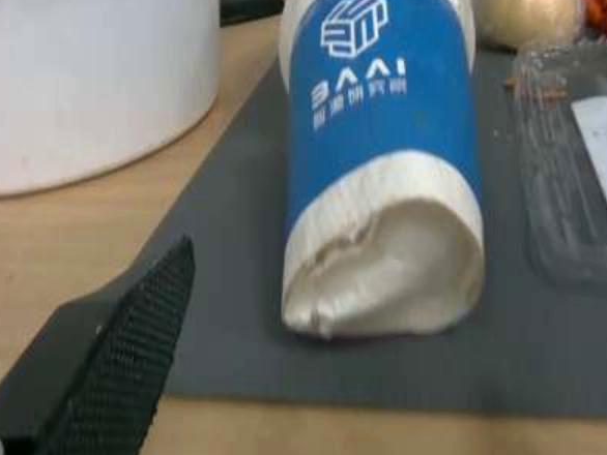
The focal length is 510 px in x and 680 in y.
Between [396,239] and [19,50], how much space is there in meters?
0.195

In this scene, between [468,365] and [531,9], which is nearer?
[468,365]

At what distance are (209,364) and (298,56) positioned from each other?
9.6cm

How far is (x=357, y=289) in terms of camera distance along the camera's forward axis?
15.6cm

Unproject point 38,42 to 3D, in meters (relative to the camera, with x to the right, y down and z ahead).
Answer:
(-0.122, -0.065, 0.244)

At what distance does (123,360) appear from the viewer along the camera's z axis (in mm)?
92

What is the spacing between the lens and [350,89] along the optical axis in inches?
6.70

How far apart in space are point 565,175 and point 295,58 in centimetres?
12.9

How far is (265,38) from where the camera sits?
0.485 metres

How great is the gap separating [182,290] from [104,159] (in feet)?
0.631

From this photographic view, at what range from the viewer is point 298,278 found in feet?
0.520

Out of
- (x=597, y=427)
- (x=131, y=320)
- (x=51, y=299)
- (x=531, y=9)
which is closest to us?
(x=131, y=320)

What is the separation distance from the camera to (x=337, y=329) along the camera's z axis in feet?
0.538

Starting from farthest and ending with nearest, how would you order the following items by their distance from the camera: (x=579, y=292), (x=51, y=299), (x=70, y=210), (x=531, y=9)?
(x=531, y=9), (x=70, y=210), (x=51, y=299), (x=579, y=292)

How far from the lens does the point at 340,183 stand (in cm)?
15.5

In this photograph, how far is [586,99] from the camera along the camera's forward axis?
27.6cm

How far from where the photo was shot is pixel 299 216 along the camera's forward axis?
0.165m

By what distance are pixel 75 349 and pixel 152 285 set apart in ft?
0.066

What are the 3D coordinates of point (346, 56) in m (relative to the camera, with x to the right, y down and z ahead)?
(0.016, -0.046, 0.180)

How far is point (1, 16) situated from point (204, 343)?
15.1 cm

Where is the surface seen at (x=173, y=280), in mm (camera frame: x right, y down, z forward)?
(-28, 9, 112)

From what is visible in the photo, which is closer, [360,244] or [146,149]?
[360,244]

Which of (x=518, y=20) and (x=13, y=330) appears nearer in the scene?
(x=13, y=330)
